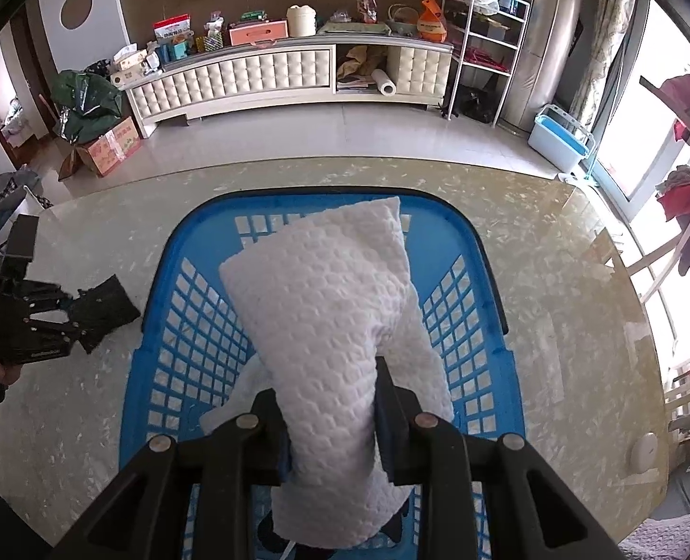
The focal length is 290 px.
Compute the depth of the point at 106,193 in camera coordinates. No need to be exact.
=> About 361 mm
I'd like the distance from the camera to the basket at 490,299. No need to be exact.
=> About 124 mm
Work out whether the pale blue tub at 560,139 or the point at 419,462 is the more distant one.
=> The pale blue tub at 560,139
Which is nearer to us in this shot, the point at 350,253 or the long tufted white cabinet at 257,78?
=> The point at 350,253
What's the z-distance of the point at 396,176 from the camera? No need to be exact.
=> About 364 mm
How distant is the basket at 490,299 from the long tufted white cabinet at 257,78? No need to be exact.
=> About 1456 mm
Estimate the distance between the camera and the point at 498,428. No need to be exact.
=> About 98 mm
